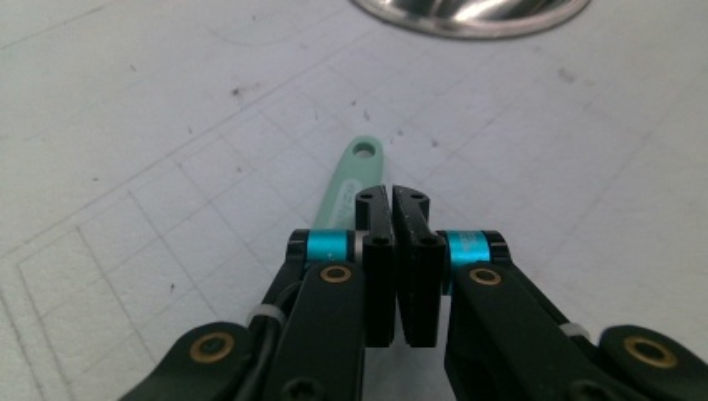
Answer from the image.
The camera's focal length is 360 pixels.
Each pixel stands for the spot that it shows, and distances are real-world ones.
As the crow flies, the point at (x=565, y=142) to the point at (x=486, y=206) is 0.046 metres.
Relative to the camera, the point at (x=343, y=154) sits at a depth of 0.137 metres.
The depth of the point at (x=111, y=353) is 0.102 metres.
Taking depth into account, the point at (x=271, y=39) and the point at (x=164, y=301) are 0.134 metres apart.
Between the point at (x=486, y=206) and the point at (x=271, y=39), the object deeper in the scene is the point at (x=271, y=39).
